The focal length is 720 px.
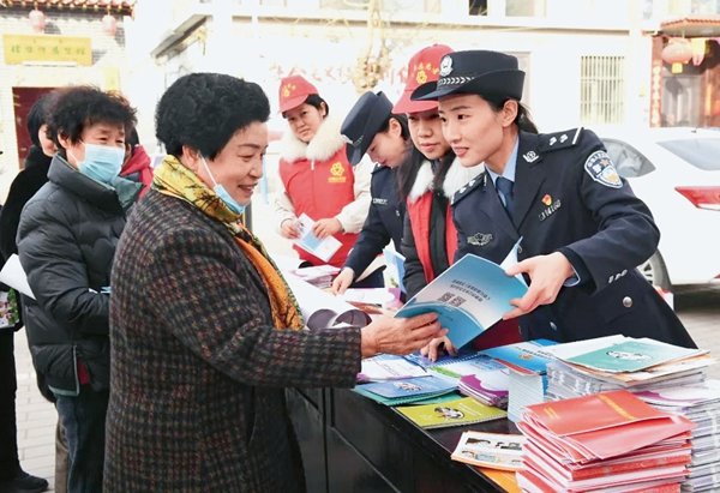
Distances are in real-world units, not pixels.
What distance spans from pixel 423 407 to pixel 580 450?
567 millimetres

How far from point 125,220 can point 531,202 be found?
1.38m

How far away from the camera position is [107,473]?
1599mm

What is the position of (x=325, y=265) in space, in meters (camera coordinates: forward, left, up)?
(3.53, 0.17, -0.09)

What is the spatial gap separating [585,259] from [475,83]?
0.52 m

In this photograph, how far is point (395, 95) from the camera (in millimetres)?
10367

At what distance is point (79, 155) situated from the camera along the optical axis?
2.41 metres

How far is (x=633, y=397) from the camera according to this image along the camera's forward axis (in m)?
1.23

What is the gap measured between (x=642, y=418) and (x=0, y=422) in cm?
288

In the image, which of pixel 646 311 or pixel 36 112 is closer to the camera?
pixel 646 311

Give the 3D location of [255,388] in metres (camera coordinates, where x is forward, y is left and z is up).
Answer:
(1.56, 0.23, -0.31)

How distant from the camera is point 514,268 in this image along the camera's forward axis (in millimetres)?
1398

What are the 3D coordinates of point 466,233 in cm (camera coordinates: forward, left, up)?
(203, -30, 4)

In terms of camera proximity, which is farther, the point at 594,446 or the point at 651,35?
the point at 651,35

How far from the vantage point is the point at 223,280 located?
1414mm

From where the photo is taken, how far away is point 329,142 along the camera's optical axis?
3.68 m

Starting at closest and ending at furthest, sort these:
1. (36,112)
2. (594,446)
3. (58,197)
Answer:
(594,446) → (58,197) → (36,112)

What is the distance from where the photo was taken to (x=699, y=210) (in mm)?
5191

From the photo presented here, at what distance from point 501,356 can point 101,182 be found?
1.43m

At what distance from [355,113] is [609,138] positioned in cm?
352

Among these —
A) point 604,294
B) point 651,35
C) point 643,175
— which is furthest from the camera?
point 651,35

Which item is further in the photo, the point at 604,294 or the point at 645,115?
the point at 645,115

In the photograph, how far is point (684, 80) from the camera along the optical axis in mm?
13820
